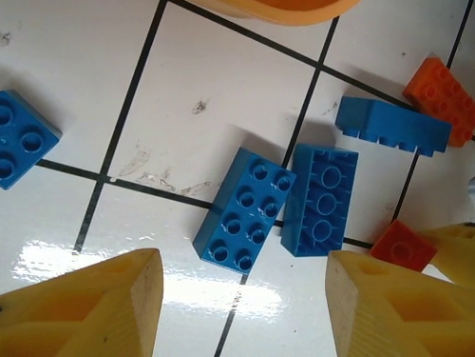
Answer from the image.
To avoid crossing, the arm entering from the image's right edge should take which object, the blue eight-stud lego seen at <244, 208> or the orange-red eight-stud lego seen at <443, 100>?

The orange-red eight-stud lego.

Starting a slow upward pan at the bottom of the picture, which would a viewer see before the other: the orange-red eight-stud lego seen at <443, 100> or the blue eight-stud lego seen at <244, 208>?

The blue eight-stud lego.

Is the claim 'the orange-red eight-stud lego seen at <443, 100> is not on the left side of the photo' correct?

Yes.

